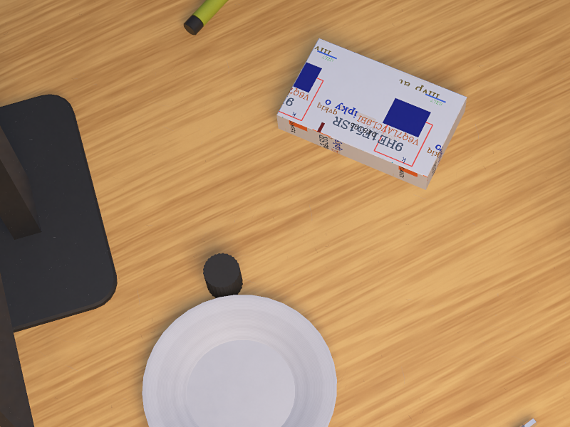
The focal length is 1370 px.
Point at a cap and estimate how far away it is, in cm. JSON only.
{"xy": [222, 275], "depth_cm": 117.2}
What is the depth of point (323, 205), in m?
1.228
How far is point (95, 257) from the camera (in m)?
1.210
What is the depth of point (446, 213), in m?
1.219
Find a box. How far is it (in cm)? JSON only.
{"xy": [372, 113], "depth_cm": 123.0}
